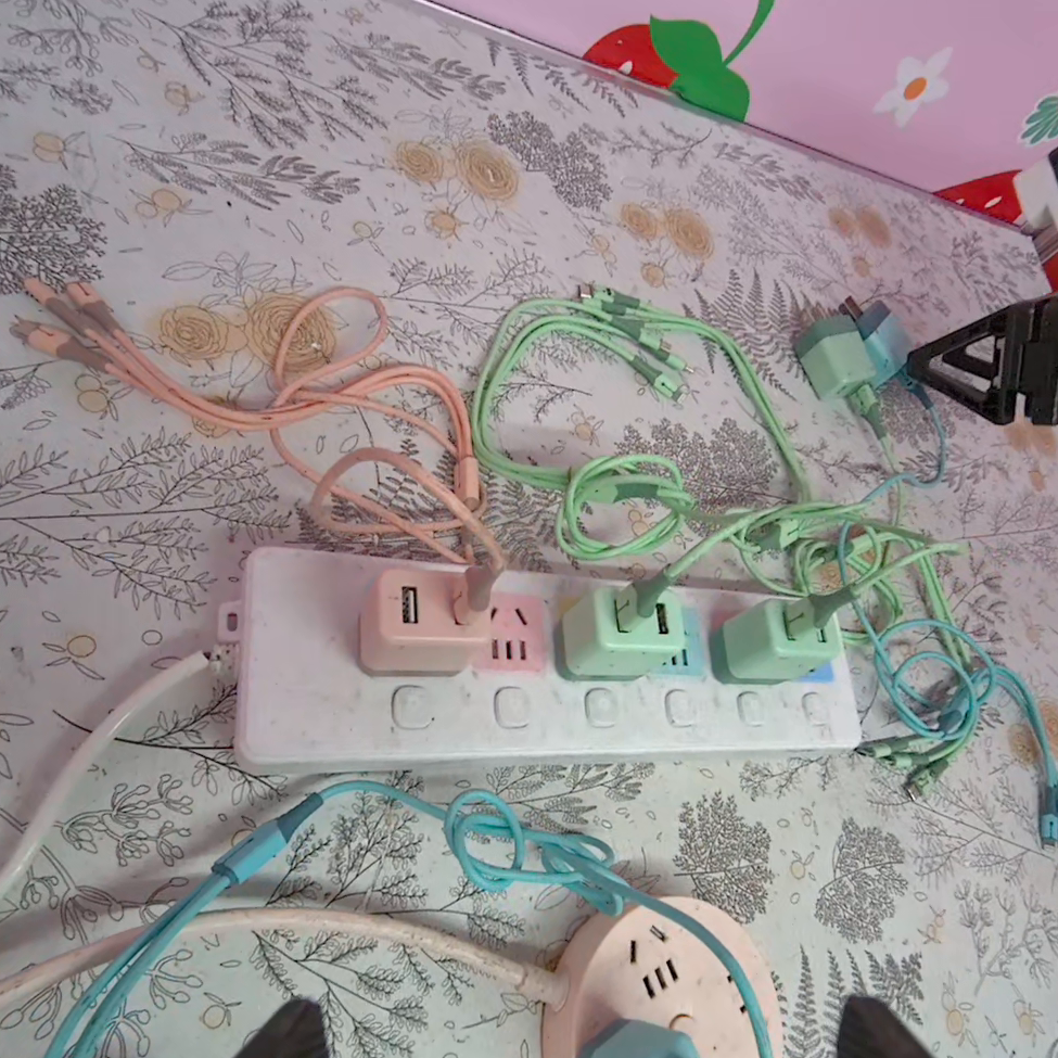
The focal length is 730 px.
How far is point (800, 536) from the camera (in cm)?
45.6
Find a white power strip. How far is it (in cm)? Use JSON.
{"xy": [317, 712], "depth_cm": 26.9}
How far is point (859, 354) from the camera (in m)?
0.503
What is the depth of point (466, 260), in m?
0.407
